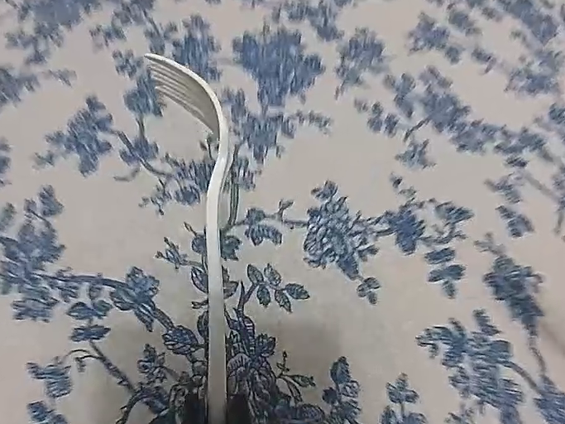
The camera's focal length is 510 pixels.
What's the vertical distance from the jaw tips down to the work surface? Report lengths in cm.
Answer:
5.3
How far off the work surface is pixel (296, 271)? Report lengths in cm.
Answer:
0.0
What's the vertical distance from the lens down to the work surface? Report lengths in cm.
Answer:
18.5
